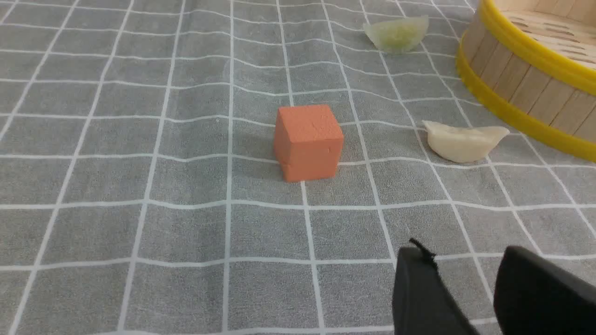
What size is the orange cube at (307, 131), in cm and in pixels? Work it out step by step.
True span ≈ 4.9 cm
Edge pixels: (306, 105), (310, 179)
Apparent span = √((310 - 306)² + (179 - 105)²) = 74 px
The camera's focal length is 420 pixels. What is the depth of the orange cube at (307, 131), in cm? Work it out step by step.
Distance = focal length × true span / apparent span = 420 × 4.9 / 74 = 27.8 cm
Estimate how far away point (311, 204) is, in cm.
26.7
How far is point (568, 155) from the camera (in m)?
0.346
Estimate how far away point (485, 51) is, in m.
0.369
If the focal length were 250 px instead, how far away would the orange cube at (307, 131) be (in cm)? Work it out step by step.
Distance = focal length × true span / apparent span = 250 × 4.9 / 74 = 16.6 cm
